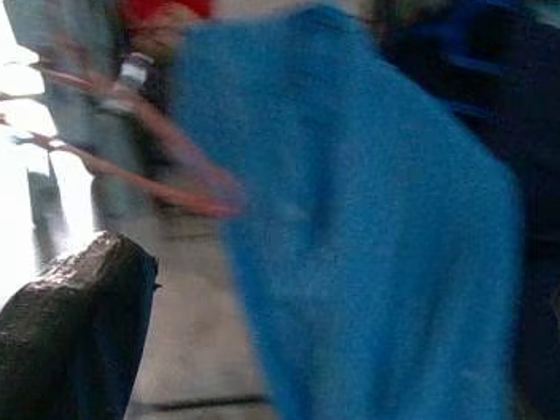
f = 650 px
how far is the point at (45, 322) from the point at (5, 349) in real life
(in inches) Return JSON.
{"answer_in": 0.2}
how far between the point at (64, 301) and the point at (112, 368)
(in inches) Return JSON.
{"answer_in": 0.5}
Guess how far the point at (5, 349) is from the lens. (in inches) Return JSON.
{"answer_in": 2.6}
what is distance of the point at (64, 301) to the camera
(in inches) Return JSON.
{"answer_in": 2.9}
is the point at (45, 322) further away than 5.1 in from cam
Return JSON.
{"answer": false}
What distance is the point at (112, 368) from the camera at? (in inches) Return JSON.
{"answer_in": 3.3}
